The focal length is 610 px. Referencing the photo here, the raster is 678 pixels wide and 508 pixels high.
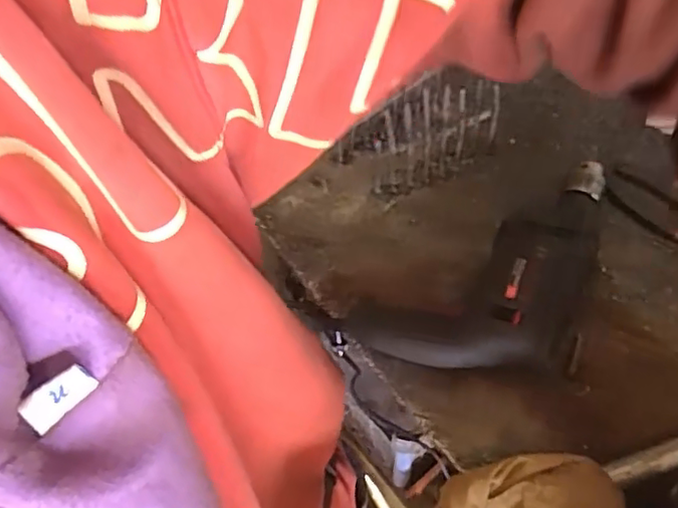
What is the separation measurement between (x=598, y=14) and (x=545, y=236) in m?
0.348

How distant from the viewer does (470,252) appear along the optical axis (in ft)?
1.901

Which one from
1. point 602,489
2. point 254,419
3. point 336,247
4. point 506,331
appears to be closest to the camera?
point 254,419

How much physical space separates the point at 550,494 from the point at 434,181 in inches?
13.21

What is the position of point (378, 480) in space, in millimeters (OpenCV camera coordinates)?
(39, 225, 602)

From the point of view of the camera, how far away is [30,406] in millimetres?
169

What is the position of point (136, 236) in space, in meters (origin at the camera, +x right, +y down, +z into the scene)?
(-0.066, -0.006, 0.204)

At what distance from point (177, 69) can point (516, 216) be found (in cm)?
41.3

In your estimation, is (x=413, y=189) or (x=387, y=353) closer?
(x=387, y=353)

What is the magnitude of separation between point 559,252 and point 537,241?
0.82 inches

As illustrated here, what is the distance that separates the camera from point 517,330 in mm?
477

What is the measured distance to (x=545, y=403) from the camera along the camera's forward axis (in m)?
0.494

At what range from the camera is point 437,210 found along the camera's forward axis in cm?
61.7

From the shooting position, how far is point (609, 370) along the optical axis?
0.508 meters

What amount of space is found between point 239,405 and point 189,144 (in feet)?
0.398

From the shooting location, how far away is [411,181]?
0.643 m

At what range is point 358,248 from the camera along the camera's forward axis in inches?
23.56

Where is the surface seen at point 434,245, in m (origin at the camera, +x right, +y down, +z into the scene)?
(0.094, -0.008, 0.594)

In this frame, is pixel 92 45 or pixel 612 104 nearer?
pixel 92 45

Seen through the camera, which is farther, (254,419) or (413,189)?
(413,189)

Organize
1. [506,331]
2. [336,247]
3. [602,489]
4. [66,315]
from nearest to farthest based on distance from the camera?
[66,315], [602,489], [506,331], [336,247]

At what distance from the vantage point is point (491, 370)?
51.0 centimetres
